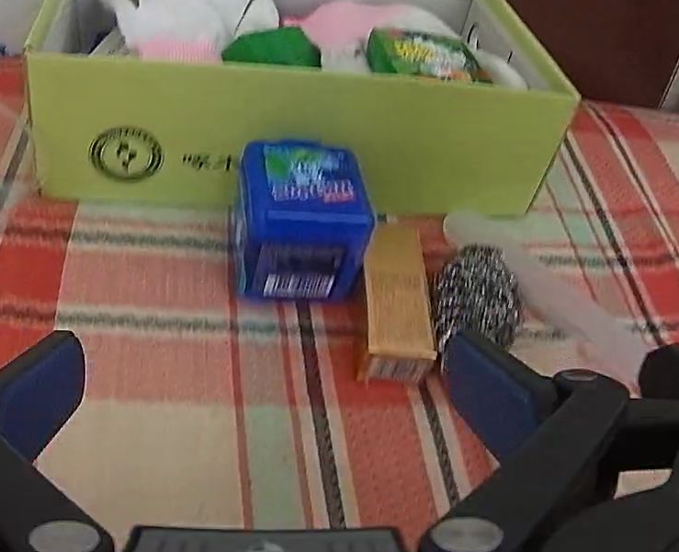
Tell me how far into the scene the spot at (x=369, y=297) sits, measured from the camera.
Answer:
Depth: 0.302 meters.
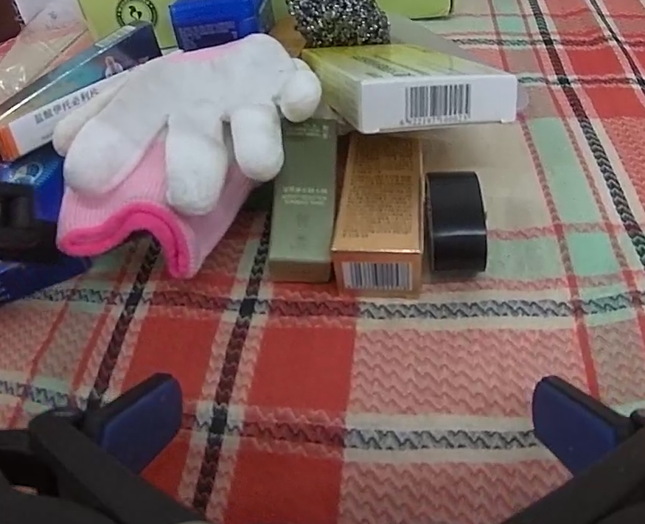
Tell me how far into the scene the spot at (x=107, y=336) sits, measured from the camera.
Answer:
Depth: 0.203 meters.
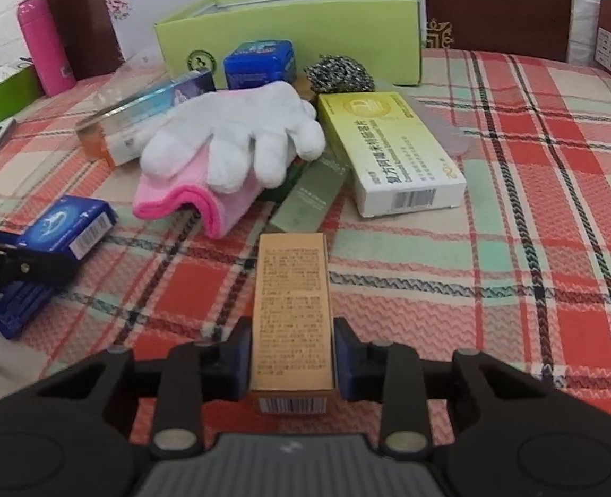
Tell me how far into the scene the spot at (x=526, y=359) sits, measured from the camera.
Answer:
Depth: 0.151 meters.
